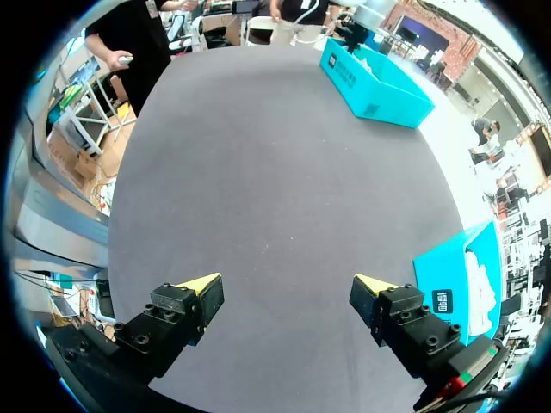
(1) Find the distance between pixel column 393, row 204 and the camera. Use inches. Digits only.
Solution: 14.3
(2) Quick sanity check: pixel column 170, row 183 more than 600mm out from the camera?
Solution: no
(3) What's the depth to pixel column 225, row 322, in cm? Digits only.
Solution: 23.7
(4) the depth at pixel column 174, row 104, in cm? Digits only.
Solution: 37.2
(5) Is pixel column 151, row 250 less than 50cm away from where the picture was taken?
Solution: yes
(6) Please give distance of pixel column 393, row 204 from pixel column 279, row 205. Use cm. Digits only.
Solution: 26.1
